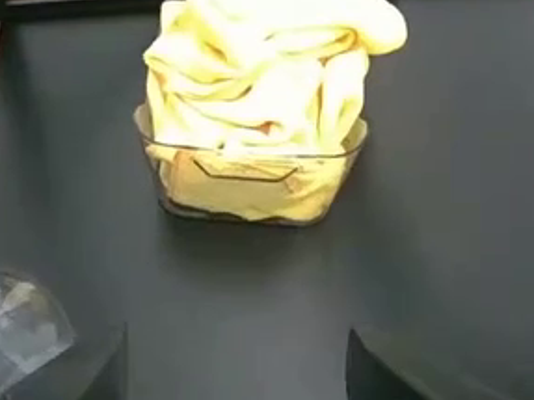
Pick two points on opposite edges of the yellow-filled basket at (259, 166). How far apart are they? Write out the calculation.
True size ≈ 14.7 cm
Opposite edges: (159, 187), (348, 170)
Size in the image = √((348 − 159)² + (187 − 170)²) = 190 px
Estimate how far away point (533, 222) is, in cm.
49.8
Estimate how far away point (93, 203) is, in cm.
52.8
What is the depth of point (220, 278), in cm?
48.5
